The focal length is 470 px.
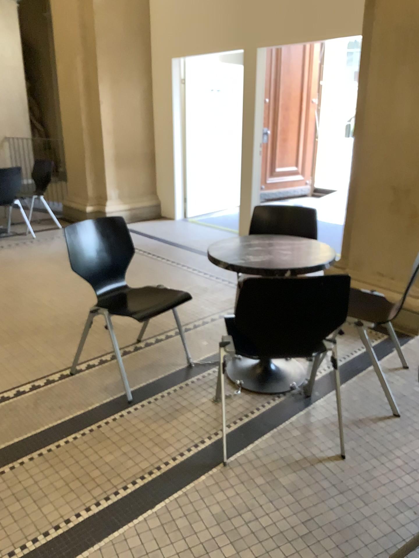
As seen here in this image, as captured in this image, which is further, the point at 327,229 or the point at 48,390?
the point at 327,229

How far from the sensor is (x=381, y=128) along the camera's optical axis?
120 inches

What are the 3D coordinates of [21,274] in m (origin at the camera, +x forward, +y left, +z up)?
(4.18, 1.68, 0.02)

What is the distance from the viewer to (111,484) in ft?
5.99

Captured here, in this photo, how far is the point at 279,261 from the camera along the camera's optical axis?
2.19m

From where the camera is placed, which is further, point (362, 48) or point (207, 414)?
point (362, 48)

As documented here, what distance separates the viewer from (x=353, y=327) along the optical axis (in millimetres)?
3023

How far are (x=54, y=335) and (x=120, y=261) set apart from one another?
2.50 feet

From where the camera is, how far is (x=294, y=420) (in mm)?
2211

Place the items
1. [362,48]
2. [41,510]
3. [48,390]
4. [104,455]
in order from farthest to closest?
1. [362,48]
2. [48,390]
3. [104,455]
4. [41,510]

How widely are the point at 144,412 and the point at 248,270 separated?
895mm

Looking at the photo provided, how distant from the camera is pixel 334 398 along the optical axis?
2322mm

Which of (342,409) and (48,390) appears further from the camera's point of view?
(48,390)

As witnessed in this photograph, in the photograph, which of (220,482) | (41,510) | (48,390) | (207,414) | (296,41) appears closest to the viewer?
(41,510)

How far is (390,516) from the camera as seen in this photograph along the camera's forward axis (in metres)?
1.68

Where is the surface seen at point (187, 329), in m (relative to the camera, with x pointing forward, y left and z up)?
(3.11, 0.15, -0.34)

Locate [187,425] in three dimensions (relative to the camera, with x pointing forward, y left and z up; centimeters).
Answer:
(219, 11, -69)

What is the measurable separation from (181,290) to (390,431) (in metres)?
2.06

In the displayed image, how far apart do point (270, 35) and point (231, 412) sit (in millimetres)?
3858

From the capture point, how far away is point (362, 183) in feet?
10.6

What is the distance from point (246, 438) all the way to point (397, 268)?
1728 millimetres

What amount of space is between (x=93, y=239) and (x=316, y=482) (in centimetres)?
162

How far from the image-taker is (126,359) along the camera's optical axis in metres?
2.73
